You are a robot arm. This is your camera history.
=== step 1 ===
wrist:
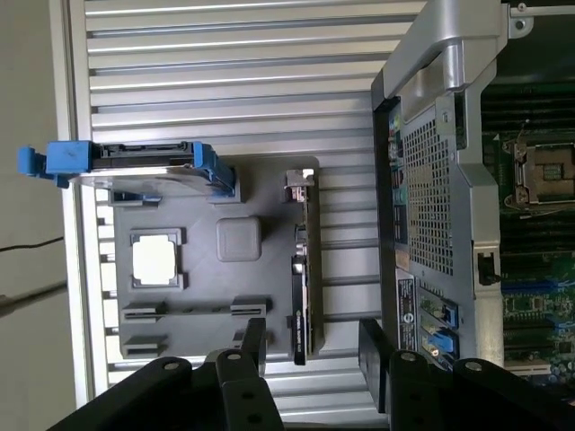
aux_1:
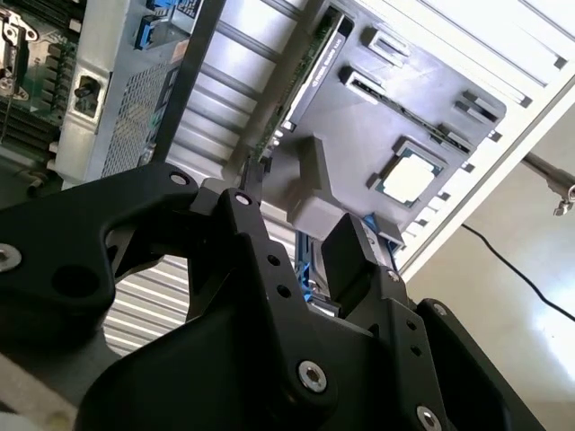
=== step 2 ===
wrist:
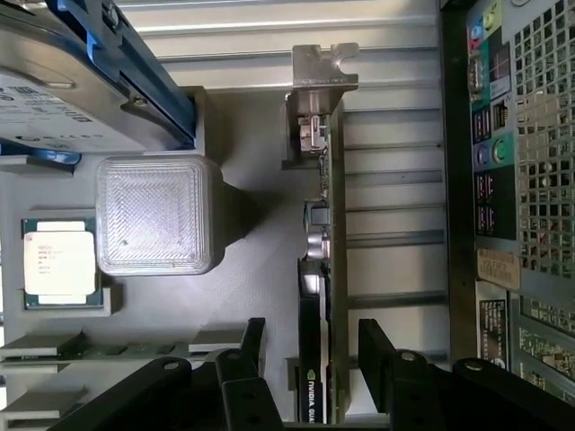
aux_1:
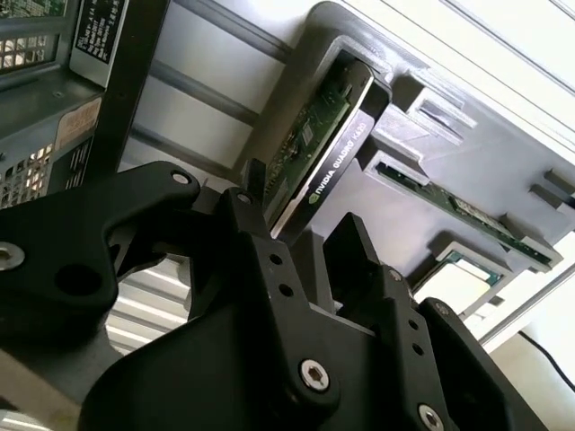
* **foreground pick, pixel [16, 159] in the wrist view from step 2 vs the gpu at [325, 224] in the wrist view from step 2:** gpu at [325, 224] in the wrist view from step 2
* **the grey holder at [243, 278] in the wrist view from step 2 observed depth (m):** 0.22
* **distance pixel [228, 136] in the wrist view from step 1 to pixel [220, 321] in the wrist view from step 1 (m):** 0.19
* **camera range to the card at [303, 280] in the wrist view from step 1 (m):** 0.30
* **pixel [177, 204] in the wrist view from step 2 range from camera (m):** 0.08
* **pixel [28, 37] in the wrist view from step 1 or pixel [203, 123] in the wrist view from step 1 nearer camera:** pixel [203, 123] in the wrist view from step 1
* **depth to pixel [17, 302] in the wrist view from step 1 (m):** 0.51
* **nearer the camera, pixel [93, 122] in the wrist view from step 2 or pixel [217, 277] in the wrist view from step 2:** pixel [93, 122] in the wrist view from step 2
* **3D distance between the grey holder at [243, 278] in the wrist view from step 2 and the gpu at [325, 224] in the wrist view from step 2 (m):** 0.09
